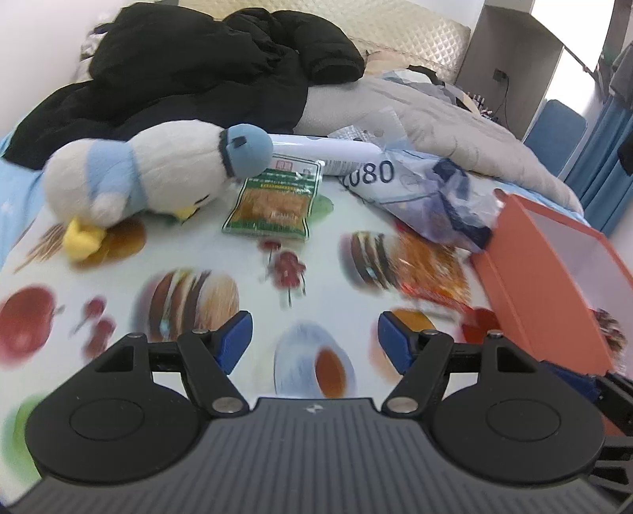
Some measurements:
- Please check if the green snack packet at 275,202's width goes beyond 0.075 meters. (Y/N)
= Y.
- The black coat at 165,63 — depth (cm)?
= 37.1
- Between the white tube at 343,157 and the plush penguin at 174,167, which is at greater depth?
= white tube
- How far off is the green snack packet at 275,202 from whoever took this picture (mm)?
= 356
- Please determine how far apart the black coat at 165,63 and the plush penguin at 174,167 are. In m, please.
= 0.280
